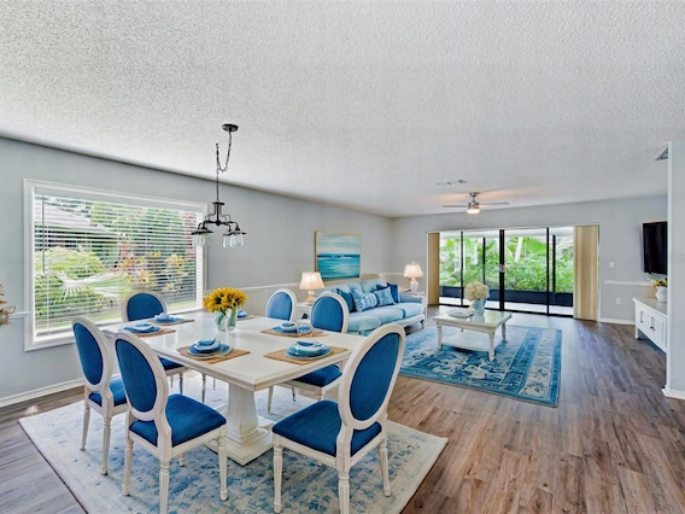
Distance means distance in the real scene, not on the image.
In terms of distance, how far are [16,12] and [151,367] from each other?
1.74 metres

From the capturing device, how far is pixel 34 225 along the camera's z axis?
3.21m

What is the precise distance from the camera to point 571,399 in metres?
3.43

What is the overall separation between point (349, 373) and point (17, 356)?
11.3 feet

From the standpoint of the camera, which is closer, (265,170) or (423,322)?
(265,170)

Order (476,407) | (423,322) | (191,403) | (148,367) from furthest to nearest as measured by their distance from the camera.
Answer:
(423,322)
(476,407)
(191,403)
(148,367)

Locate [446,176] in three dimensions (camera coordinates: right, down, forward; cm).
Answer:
(140, -109, 475)

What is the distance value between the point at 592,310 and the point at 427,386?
5620 millimetres

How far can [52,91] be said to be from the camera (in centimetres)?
217

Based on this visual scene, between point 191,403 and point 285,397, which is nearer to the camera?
point 191,403

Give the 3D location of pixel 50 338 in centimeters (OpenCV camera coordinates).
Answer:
(-293, 81, 331)

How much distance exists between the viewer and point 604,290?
7.16 m

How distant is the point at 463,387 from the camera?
370cm

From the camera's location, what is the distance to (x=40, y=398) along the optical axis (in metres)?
3.19

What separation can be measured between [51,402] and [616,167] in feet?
22.1

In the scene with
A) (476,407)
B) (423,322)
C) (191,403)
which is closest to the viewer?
(191,403)

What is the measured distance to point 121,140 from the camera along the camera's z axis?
10.3ft

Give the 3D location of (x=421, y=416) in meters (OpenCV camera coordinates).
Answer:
(0.68, 1.39, 3.04)

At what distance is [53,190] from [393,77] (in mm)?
3459

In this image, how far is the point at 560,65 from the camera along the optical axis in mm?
2050

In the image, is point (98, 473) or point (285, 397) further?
point (285, 397)

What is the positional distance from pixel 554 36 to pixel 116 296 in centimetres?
447

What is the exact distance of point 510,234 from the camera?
334 inches
